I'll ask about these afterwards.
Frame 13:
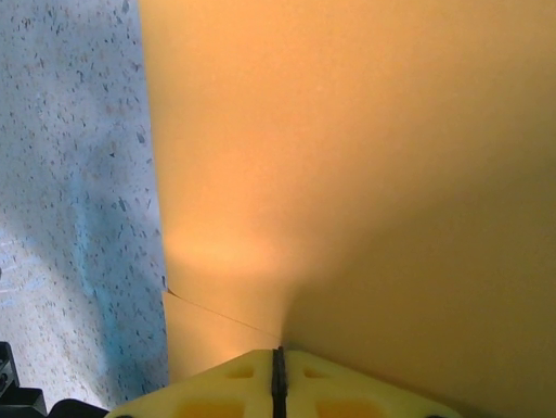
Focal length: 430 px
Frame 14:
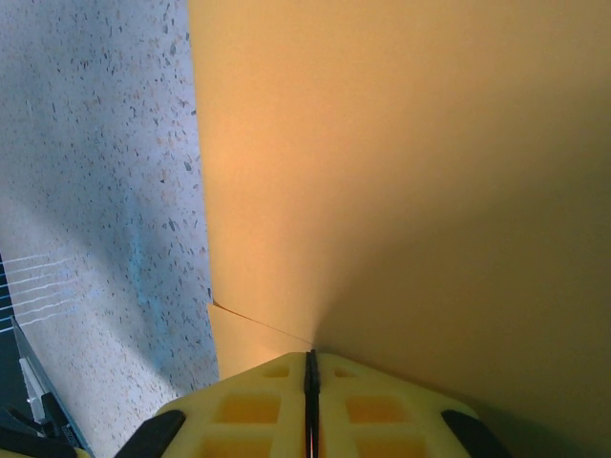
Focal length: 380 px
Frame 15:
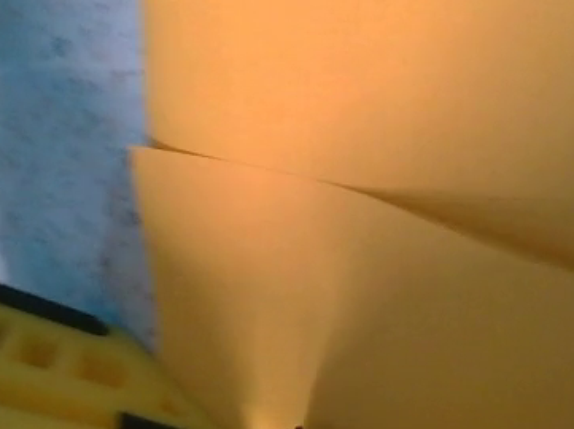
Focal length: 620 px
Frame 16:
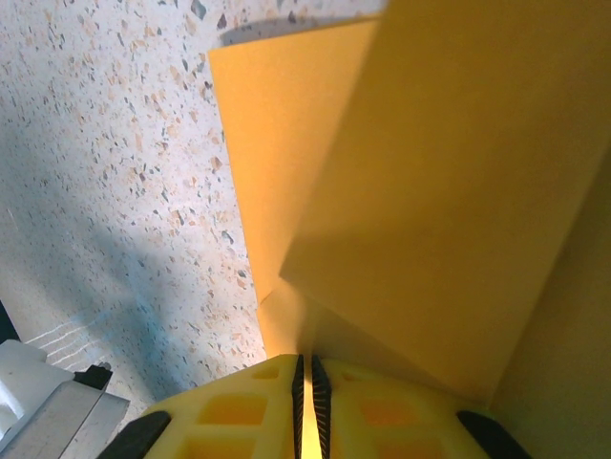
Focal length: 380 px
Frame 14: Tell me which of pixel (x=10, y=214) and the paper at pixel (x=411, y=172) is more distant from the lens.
Pixel (x=10, y=214)

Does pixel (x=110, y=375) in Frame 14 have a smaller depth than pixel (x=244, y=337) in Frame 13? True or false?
False

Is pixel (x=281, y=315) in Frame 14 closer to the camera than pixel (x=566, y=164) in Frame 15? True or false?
False

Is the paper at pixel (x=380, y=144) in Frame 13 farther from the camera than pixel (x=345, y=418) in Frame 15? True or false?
False

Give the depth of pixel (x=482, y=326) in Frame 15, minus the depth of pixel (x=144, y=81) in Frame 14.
-0.055 m

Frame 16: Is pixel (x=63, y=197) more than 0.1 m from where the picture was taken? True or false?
True

